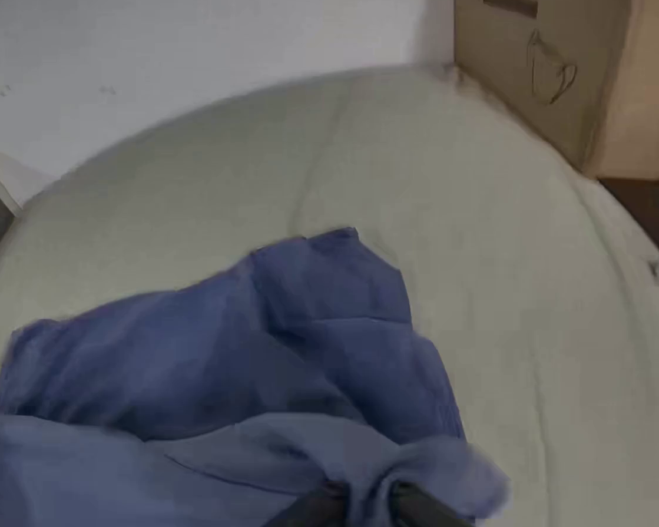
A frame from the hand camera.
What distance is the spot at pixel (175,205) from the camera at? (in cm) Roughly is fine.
Measured from the camera, the spot at pixel (175,205) is 48 centimetres away.
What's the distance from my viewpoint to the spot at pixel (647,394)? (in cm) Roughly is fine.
The camera sees the spot at pixel (647,394) at a depth of 18 centimetres.
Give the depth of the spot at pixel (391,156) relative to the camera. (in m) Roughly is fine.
From the lens, the spot at pixel (391,156) is about 0.45 metres away.
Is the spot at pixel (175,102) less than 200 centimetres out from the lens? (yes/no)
Yes
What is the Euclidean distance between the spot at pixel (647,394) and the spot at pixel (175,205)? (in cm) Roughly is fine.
Straight-line distance, the spot at pixel (647,394) to the spot at pixel (175,205): 61 centimetres.
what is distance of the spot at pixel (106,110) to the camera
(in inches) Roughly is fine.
In camera coordinates, the spot at pixel (106,110) has a depth of 31 inches.
